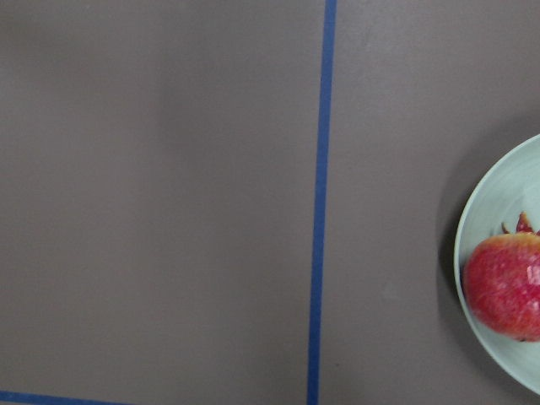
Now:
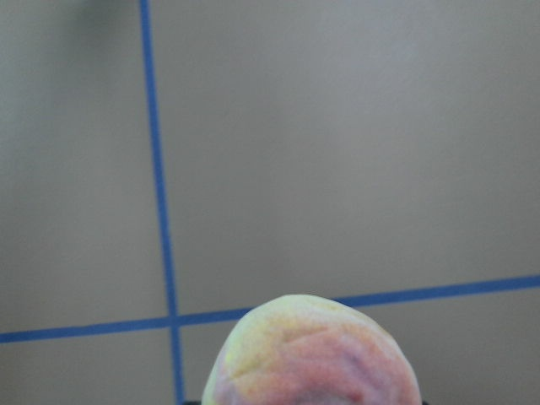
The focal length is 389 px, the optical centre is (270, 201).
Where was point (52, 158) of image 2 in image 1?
out of view
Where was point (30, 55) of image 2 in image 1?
out of view
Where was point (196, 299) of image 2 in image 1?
out of view
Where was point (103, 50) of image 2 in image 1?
out of view
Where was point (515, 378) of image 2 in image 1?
out of view
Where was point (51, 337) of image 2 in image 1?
out of view
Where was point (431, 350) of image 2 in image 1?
out of view
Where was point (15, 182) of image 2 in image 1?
out of view
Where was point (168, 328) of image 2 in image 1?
out of view
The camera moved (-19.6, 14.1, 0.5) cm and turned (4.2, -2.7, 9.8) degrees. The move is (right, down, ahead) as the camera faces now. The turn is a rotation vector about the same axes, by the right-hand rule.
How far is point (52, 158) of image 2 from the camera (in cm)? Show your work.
In image 1: out of view, so can't triangulate
Depth by eye ~ 40.2 cm
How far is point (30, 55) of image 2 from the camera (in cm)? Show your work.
In image 1: out of view, so can't triangulate
Depth by eye ~ 41.5 cm
